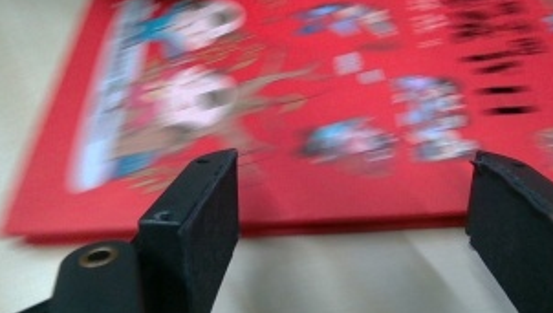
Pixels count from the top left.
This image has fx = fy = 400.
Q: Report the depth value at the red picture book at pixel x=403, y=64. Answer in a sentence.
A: In this image, the depth of the red picture book at pixel x=403, y=64 is roughly 132 mm.
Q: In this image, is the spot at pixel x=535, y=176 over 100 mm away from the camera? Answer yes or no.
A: no
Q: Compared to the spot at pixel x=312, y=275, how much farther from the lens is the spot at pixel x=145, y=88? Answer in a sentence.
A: The camera's distance to the spot at pixel x=145, y=88 is greater than its distance to the spot at pixel x=312, y=275 by 25 mm.
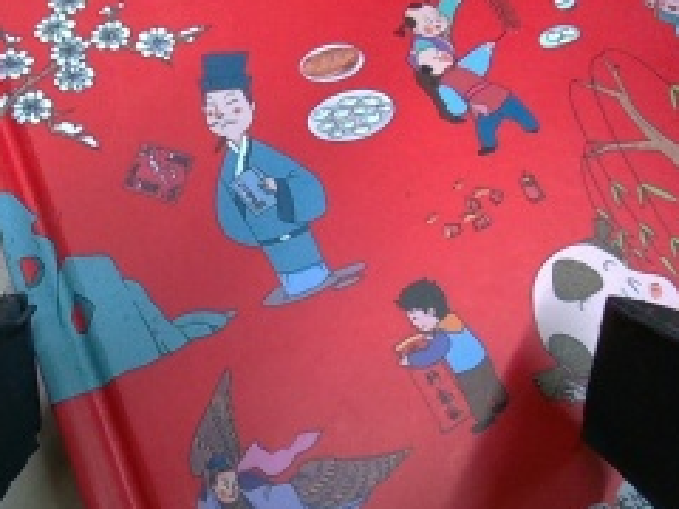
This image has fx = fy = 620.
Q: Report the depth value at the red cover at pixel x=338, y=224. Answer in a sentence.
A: In this image, the depth of the red cover at pixel x=338, y=224 is roughly 104 mm.
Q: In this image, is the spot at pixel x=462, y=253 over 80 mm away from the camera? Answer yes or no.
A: yes
